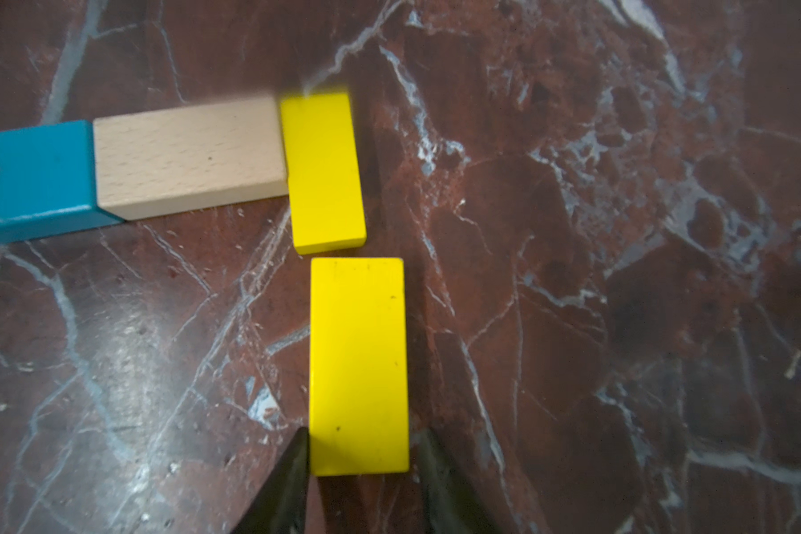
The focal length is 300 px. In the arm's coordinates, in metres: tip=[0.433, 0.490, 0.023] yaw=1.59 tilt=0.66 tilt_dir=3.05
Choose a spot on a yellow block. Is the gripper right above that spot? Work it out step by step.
Yellow block: pixel (357, 379)
Spot straight below the gripper: (366, 439)
Offset right in the image ≈ -0.004 m
Offset up in the image ≈ 0.018 m
Image right, in the arm's axes = (cos(yaw), sin(yaw)) = (cos(1.59), sin(1.59)) = (-0.019, 1.000)
Image up, in the arm's axes = (-sin(yaw), cos(yaw)) = (-1.000, -0.019)
Move = offset right * image right + offset up * image up = -0.004 * (-0.019, 1.000) + 0.018 * (-1.000, -0.019) = (-0.018, -0.004) m
Goal = tip + move = (0.433, 0.490) + (-0.018, -0.004) = (0.415, 0.486) m
Length of the move = sqrt((-0.018)^2 + (-0.004)^2) = 0.018 m
Lined up (within 0.02 m)? 0.018 < 0.02, so yes
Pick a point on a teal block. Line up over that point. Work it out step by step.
Teal block: pixel (19, 175)
Spot straight below the gripper: (366, 439)
Offset right in the image ≈ -0.110 m
Offset up in the image ≈ 0.075 m
Image right, in the arm's axes = (cos(yaw), sin(yaw)) = (cos(1.59), sin(1.59)) = (-0.019, 1.000)
Image up, in the arm's axes = (-sin(yaw), cos(yaw)) = (-1.000, -0.019)
Move = offset right * image right + offset up * image up = -0.110 * (-0.019, 1.000) + 0.075 * (-1.000, -0.019) = (-0.073, -0.111) m
Goal = tip + move = (0.433, 0.490) + (-0.073, -0.111) = (0.360, 0.379) m
Length of the move = sqrt((-0.073)^2 + (-0.111)^2) = 0.133 m
Lined up before moving (within 0.02 m)? 0.133 >= 0.02, so no
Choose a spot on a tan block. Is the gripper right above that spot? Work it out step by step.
Tan block: pixel (197, 156)
Spot straight below the gripper: (366, 439)
Offset right in the image ≈ -0.056 m
Offset up in the image ≈ 0.083 m
Image right, in the arm's axes = (cos(yaw), sin(yaw)) = (cos(1.59), sin(1.59)) = (-0.019, 1.000)
Image up, in the arm's axes = (-sin(yaw), cos(yaw)) = (-1.000, -0.019)
Move = offset right * image right + offset up * image up = -0.056 * (-0.019, 1.000) + 0.083 * (-1.000, -0.019) = (-0.082, -0.058) m
Goal = tip + move = (0.433, 0.490) + (-0.082, -0.058) = (0.351, 0.432) m
Length of the move = sqrt((-0.082)^2 + (-0.058)^2) = 0.100 m
Lined up (within 0.02 m)? 0.100 >= 0.02, so no
